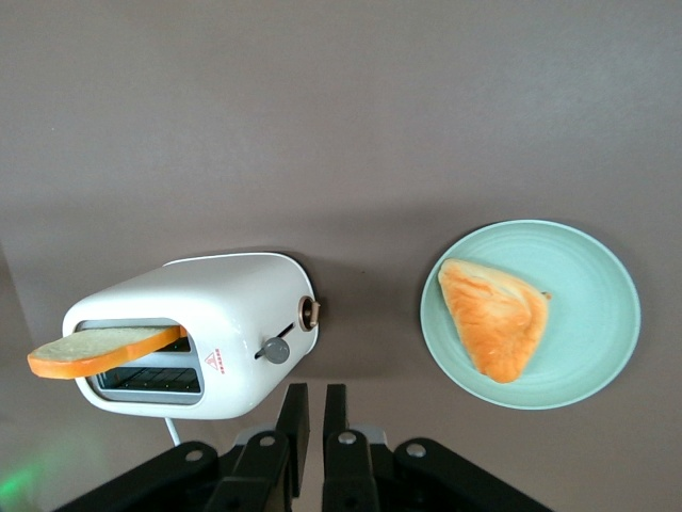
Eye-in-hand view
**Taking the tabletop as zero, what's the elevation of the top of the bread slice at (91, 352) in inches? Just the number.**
9.0

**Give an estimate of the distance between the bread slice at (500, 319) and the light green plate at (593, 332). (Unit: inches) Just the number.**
3.9

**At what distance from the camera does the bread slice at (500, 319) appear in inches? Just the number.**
15.1

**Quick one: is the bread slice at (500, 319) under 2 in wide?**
no

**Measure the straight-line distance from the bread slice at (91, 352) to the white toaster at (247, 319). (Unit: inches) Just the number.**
5.0

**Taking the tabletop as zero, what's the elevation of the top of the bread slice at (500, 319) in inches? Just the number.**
1.8

